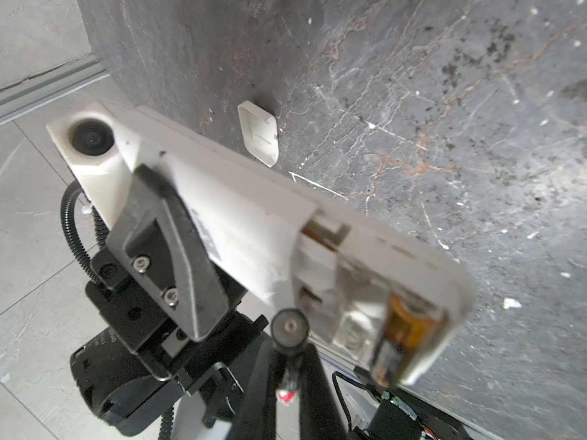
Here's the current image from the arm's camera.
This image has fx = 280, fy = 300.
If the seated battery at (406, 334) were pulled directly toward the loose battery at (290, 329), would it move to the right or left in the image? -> left
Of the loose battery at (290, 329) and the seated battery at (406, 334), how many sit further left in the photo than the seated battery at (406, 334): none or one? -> one
